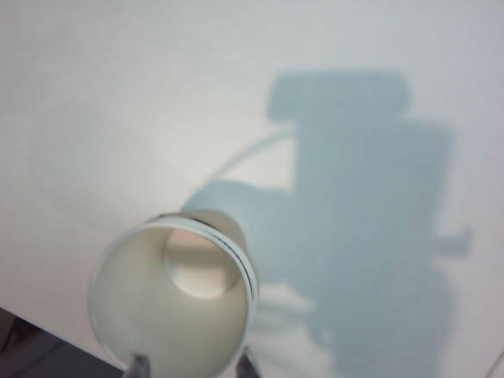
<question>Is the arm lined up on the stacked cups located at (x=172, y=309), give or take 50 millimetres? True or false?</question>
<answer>False</answer>
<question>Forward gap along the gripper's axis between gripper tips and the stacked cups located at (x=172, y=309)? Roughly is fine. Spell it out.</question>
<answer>One hundred thirteen millimetres</answer>
